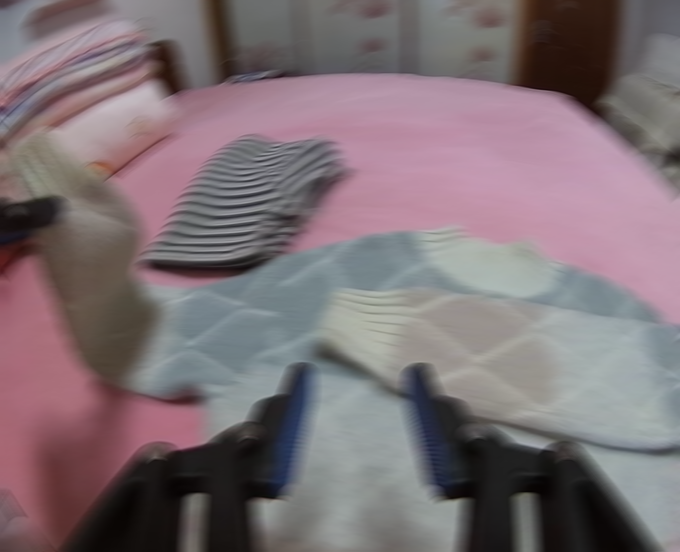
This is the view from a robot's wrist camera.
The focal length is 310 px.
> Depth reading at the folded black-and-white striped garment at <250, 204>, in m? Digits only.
0.413
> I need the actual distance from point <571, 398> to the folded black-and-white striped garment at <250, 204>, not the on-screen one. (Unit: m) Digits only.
0.432
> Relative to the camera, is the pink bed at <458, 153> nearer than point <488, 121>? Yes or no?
Yes.
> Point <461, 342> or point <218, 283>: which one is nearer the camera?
point <461, 342>
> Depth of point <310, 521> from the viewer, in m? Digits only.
0.165
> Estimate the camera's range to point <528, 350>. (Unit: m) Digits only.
0.229
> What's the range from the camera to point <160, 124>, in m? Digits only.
0.769
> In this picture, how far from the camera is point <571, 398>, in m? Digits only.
0.190
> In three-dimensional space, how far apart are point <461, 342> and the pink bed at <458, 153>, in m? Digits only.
0.426
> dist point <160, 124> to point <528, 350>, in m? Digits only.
1.049
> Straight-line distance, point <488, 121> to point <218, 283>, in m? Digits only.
0.745
